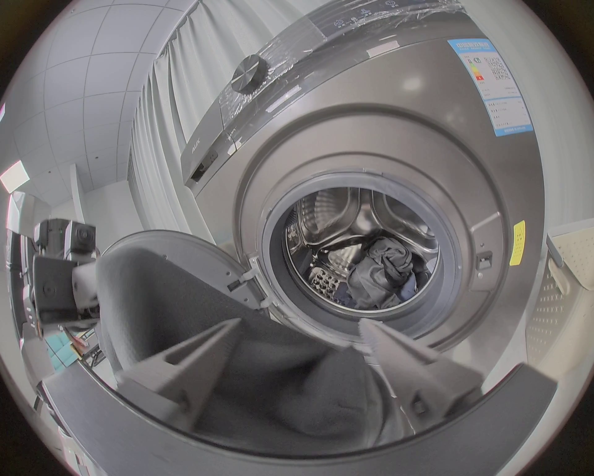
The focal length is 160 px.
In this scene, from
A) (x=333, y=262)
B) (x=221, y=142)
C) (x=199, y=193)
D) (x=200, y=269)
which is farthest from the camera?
(x=333, y=262)

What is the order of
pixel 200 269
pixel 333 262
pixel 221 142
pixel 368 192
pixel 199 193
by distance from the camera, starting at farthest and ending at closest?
pixel 333 262, pixel 368 192, pixel 199 193, pixel 200 269, pixel 221 142

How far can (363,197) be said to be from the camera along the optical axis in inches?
16.99

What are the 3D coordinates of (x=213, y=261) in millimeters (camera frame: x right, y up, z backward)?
(-162, -46, -287)

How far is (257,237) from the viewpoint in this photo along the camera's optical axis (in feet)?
0.992

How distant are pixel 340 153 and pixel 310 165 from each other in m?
0.042

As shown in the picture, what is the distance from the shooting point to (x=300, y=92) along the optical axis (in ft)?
0.483

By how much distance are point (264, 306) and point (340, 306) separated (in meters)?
0.181

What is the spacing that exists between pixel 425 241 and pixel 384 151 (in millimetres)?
392

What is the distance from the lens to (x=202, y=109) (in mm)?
798

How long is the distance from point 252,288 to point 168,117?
1691mm

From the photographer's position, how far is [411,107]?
0.108 m

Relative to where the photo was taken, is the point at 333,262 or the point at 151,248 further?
the point at 333,262

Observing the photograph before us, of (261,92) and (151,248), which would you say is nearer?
(261,92)

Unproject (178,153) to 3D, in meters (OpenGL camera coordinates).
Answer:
(-0.948, 0.666, -1.009)

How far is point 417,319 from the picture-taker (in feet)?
0.678

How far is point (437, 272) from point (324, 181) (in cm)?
23.8

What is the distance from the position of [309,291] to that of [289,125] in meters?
0.343

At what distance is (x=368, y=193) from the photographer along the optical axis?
420mm

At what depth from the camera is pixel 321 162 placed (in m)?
0.187

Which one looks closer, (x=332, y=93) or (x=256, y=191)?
(x=332, y=93)

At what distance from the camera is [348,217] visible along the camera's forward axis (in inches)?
19.06

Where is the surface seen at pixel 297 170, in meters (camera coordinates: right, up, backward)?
(0.000, 0.089, -0.208)
